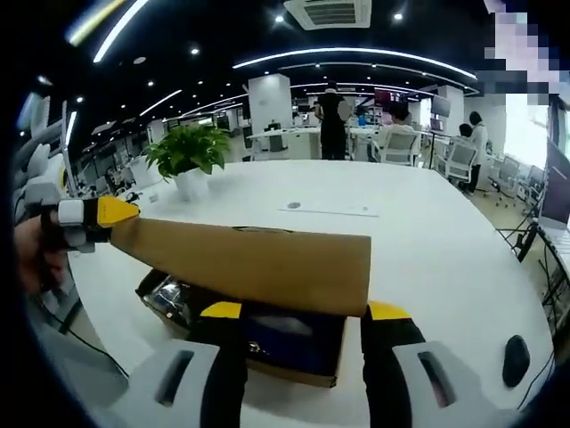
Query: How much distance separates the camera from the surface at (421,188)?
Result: Depth: 63.7 cm.
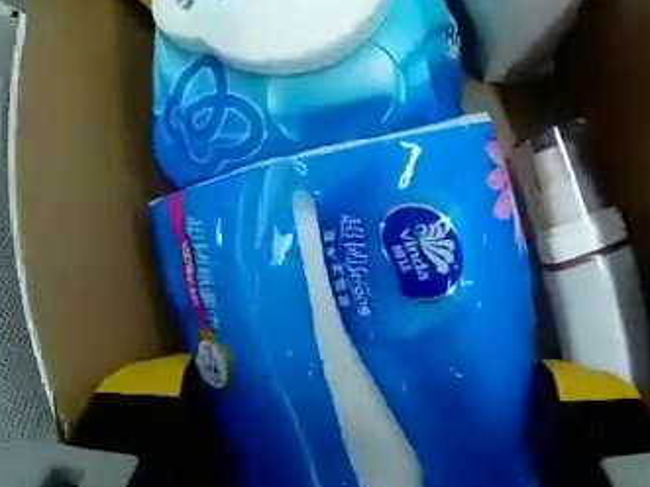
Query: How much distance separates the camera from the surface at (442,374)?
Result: Depth: 8.7 cm.
